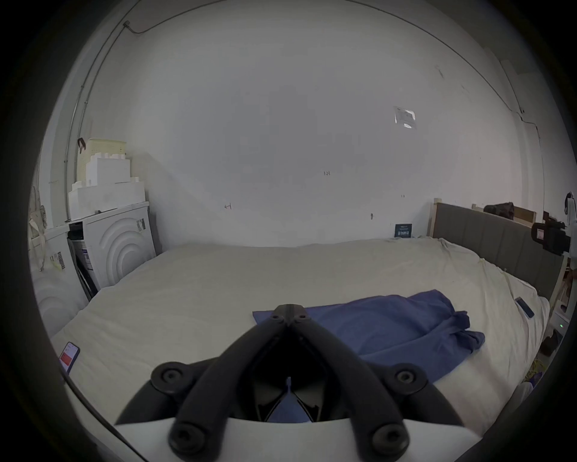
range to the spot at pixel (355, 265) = 0.751 m.
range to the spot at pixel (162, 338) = 0.314 m.
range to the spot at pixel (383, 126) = 0.938 m.
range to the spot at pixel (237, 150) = 0.965 m.
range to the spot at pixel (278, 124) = 0.931 m.
